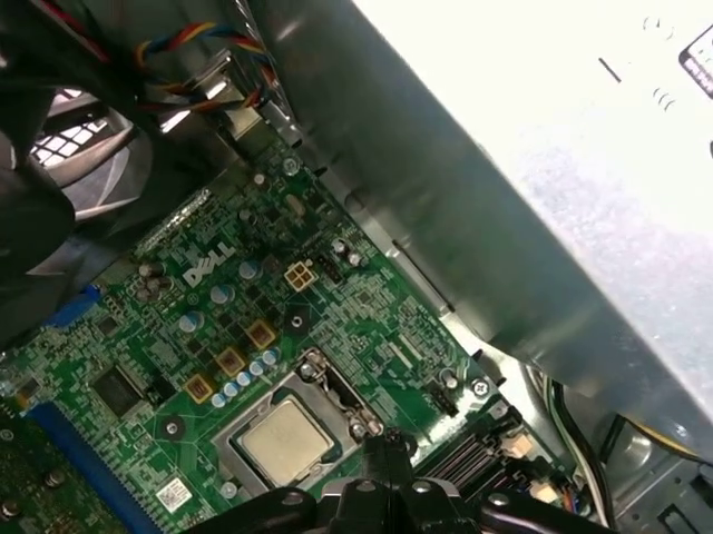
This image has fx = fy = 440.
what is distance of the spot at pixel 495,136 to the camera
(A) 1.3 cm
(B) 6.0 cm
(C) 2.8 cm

B

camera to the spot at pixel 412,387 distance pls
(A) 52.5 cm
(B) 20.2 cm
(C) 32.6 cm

B

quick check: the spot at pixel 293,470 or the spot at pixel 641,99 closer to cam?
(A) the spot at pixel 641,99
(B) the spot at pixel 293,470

A

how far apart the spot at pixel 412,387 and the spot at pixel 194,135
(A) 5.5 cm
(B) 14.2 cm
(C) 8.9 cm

B

